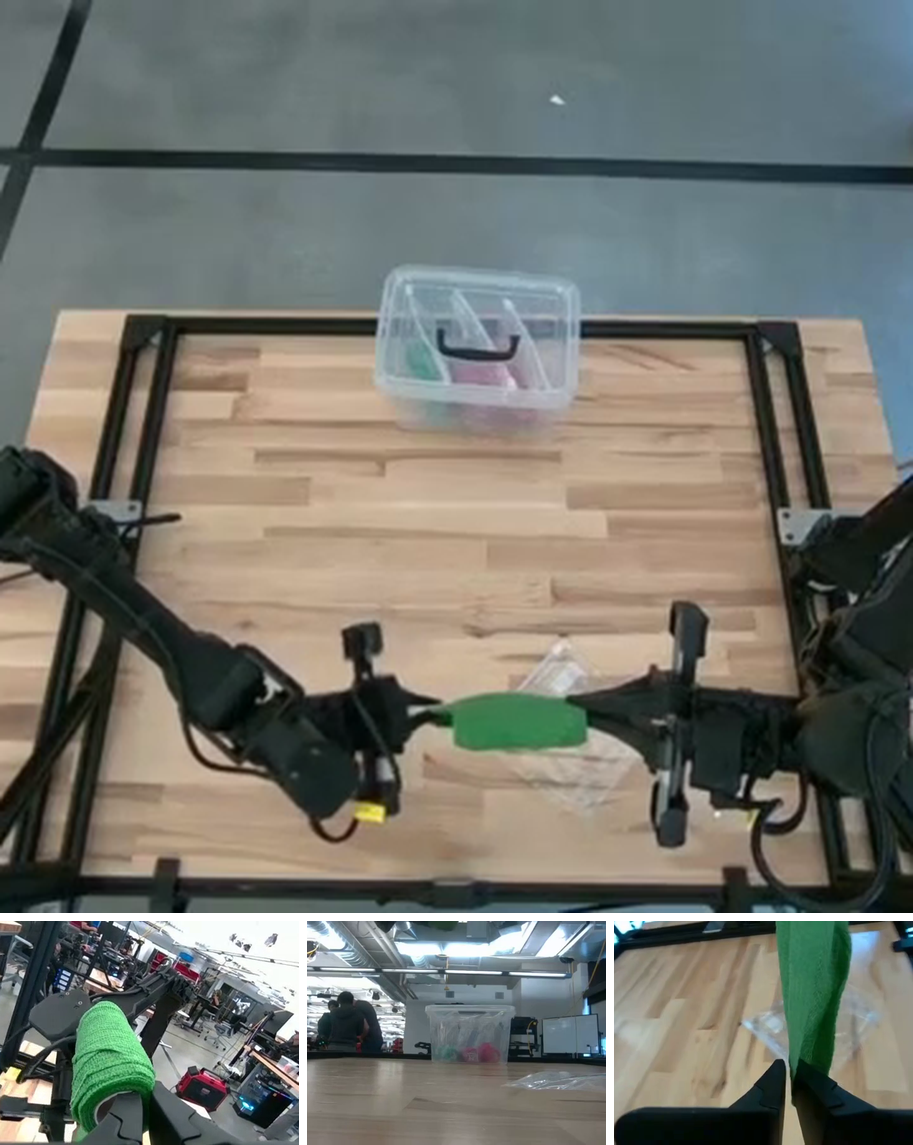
Should you shift left or right to be lined up with the thick wound roll at pixel (106, 1055)? Reply in plain English.
I'm going with left.
Homework: in the wrist camera image, how far above or below the gripper axis is the thick wound roll at pixel (106, 1055)? Reply in plain English.
Approximately 18 millimetres up.
What's the camera depth reading for the thick wound roll at pixel (106, 1055)? Reply in plain English.
Somewhere near 104 millimetres.
